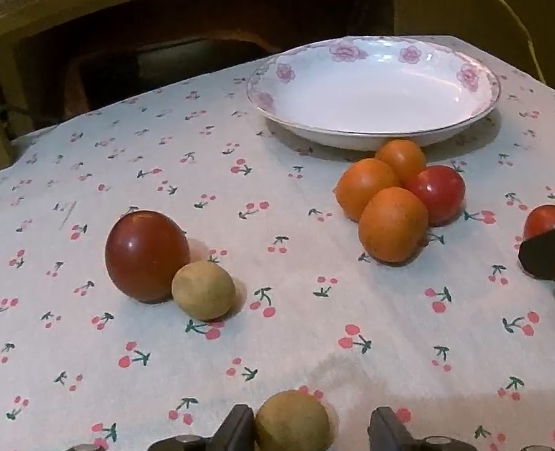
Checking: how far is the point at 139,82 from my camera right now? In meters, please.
0.516 m.
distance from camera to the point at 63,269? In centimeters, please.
24.9 cm.
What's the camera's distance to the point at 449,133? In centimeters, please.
25.8 cm.
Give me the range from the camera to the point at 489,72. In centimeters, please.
31.0 cm.
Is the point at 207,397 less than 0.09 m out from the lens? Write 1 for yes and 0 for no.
0
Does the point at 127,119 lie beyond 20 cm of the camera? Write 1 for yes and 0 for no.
1
